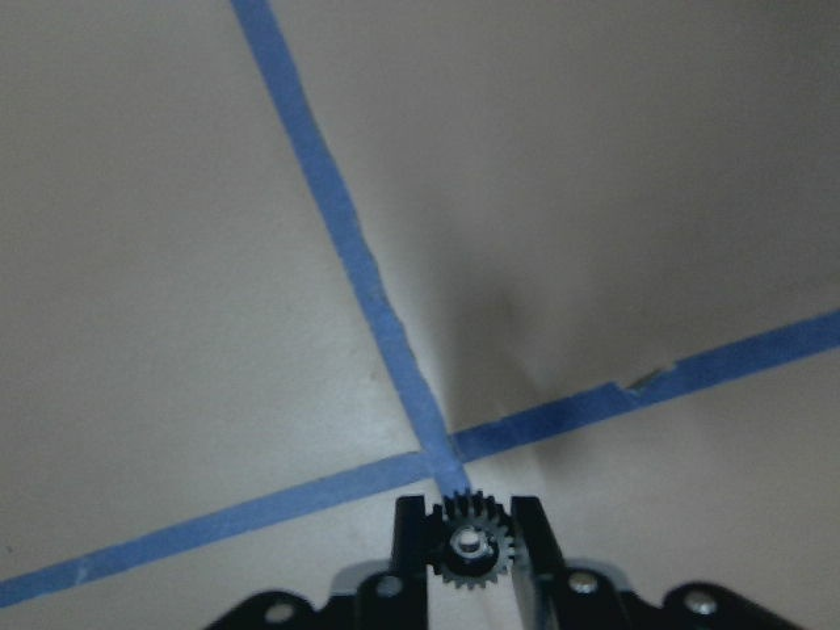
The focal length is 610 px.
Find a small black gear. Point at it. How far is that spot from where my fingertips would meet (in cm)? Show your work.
Where the fingertips would meet: pixel (467, 534), depth ≈ 16.0 cm
Small black gear: pixel (474, 541), depth ≈ 14.7 cm
Forward = object depth - fingertip depth = 14.7 - 16.0 = -1.3 cm
Right of the fingertips ≈ 0.1 cm
Down from the fingertips ≈ -0.3 cm
Straight-line distance = sqrt(forward^2 + right^2 + down^2) = sqrt((-1.3)^2 + 0.1^2 + (-0.3)^2) = 1.3 cm
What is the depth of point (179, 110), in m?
0.18
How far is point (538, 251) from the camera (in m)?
0.17
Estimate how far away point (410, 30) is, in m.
0.16
